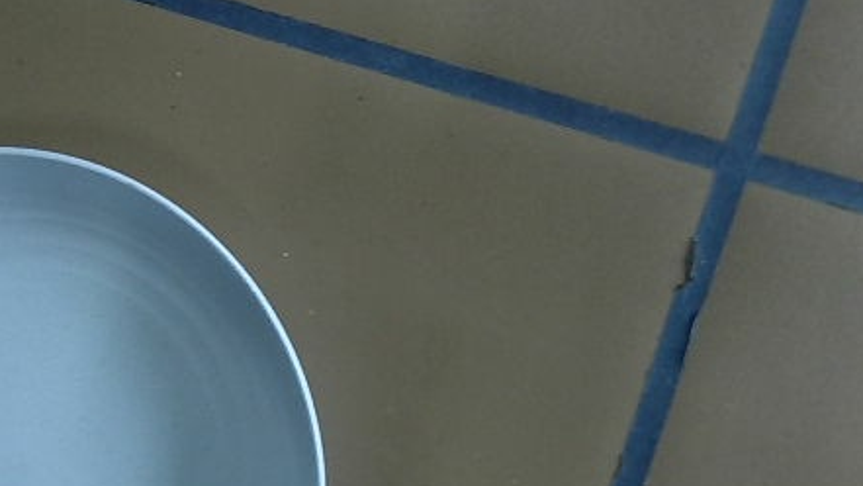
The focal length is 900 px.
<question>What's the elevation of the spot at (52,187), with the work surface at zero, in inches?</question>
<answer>0.8</answer>
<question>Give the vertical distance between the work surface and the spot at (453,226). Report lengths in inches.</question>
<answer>0.0</answer>
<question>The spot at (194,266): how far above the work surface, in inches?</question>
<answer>0.6</answer>
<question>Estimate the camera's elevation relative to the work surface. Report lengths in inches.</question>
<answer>12.4</answer>
